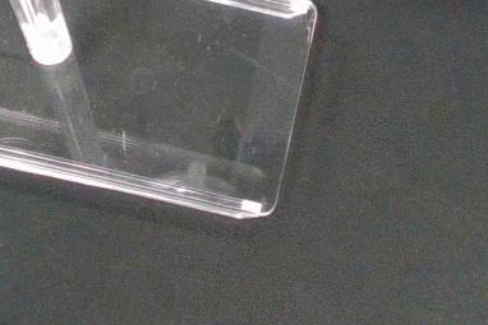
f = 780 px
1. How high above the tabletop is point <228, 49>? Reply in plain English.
Measured up from the tabletop, point <228, 49> is at 0.0cm.
